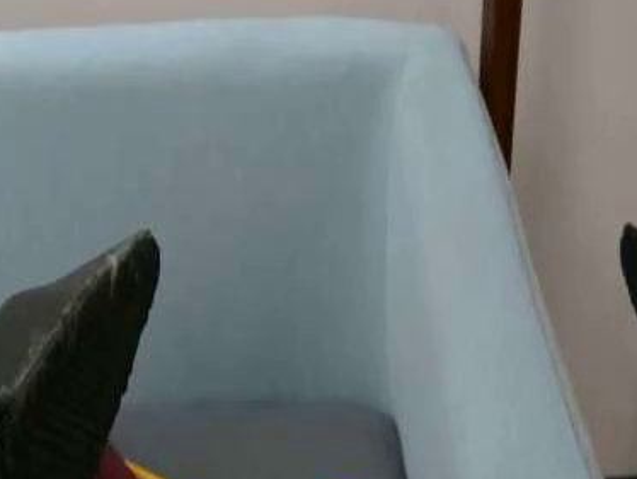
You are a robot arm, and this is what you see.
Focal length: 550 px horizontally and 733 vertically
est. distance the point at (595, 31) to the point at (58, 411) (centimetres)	87.0
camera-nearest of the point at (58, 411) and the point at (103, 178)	point at (58, 411)
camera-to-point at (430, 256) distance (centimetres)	49.1
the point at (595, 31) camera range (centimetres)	79.1
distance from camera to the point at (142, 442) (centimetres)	62.9
